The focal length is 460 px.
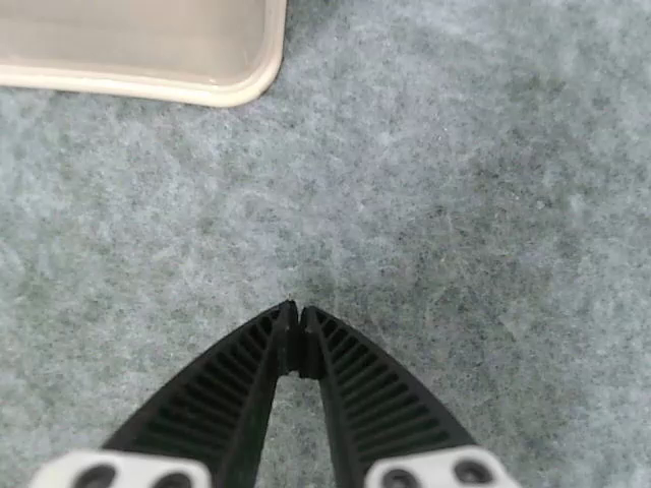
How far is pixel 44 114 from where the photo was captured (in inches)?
5.38

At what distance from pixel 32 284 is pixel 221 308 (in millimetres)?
54

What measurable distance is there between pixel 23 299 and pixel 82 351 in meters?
0.023

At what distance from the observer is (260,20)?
13.5 centimetres

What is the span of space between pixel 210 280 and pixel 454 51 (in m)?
0.106

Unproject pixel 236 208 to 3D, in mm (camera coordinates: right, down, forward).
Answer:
(-30, -11, 139)

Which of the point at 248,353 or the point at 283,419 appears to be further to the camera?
the point at 283,419

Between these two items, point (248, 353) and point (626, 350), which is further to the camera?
point (626, 350)

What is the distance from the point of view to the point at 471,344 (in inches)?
5.54

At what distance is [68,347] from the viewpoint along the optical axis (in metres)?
0.131

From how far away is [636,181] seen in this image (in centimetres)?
15.0

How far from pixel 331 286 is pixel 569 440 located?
86mm

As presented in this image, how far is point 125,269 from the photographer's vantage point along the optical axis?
0.134 meters

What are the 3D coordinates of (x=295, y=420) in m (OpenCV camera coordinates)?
(-0.012, 0.051, 0.134)

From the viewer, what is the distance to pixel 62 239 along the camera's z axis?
134 mm

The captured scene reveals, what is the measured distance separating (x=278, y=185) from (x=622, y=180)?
0.111m

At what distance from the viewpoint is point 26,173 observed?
135mm

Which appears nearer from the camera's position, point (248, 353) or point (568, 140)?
point (248, 353)

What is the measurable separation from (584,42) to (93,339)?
180mm

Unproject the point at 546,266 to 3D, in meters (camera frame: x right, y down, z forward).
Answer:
(0.067, 0.007, 0.145)

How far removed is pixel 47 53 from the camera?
13.5cm
